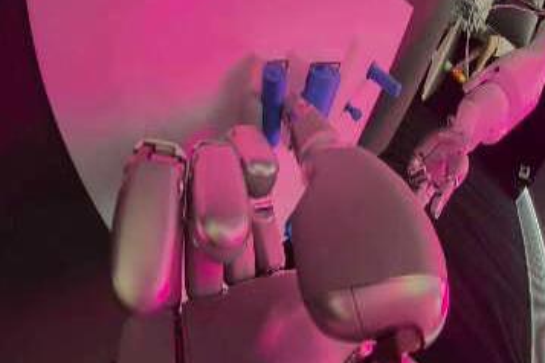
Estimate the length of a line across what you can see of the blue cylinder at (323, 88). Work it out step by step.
Real size ≈ 2.3 cm
Edge pixels: (306, 84), (336, 92)
Apparent size = √((336 - 306)² + (92 - 84)²) = 31 px
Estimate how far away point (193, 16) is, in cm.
8.6
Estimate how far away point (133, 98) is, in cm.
8.4
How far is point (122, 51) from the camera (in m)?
0.070
